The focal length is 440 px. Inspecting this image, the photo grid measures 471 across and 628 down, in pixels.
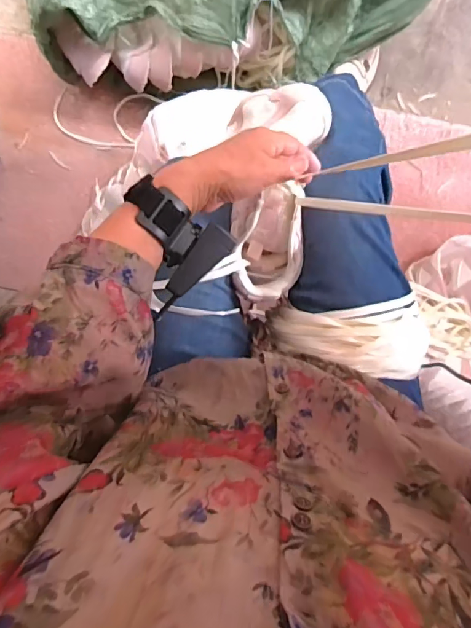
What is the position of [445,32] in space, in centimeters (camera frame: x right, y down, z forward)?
(40.0, -53.7, 84.6)

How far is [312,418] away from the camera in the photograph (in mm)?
385

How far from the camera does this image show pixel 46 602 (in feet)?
0.640

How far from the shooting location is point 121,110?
0.883 m

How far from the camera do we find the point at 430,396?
80.8cm

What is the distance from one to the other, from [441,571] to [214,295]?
1.091 ft

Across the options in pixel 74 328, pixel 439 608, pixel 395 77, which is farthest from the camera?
pixel 395 77

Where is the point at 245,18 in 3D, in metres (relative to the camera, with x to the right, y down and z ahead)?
(0.016, -0.473, 0.710)

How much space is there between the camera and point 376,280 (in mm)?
478

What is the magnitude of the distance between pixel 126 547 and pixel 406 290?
39.0 centimetres

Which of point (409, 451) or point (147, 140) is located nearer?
point (409, 451)

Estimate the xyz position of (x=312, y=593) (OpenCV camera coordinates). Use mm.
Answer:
(39, 141, 223)

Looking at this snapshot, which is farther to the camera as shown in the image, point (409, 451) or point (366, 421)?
point (366, 421)

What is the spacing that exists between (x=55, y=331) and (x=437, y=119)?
86.8 centimetres

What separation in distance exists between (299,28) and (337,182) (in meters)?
0.404

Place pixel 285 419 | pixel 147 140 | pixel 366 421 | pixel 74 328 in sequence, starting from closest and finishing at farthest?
pixel 74 328, pixel 366 421, pixel 285 419, pixel 147 140

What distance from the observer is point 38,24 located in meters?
0.692

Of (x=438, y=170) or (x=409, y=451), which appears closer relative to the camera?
(x=409, y=451)

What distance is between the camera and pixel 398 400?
1.464ft

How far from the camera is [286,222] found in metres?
0.494

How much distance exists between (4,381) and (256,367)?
23.8cm

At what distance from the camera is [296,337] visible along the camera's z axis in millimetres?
510

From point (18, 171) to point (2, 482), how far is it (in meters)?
0.841
